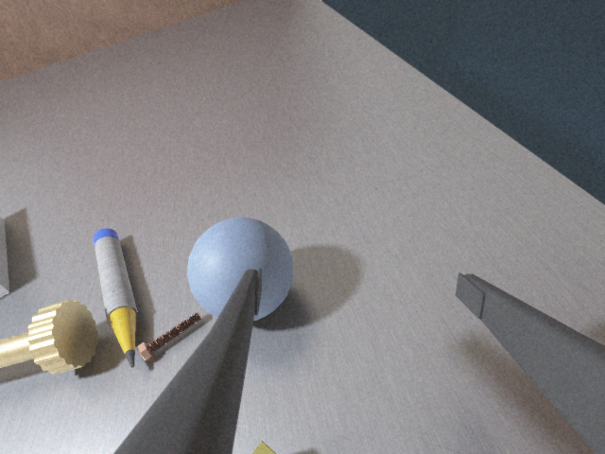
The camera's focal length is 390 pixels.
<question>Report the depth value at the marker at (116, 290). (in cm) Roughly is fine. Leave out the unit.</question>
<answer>24</answer>
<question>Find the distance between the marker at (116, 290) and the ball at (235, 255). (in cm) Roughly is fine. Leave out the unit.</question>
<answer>10</answer>
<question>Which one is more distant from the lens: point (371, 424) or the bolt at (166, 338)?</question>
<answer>bolt at (166, 338)</answer>
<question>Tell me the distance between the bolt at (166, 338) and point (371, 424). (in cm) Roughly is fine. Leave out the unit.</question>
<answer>12</answer>
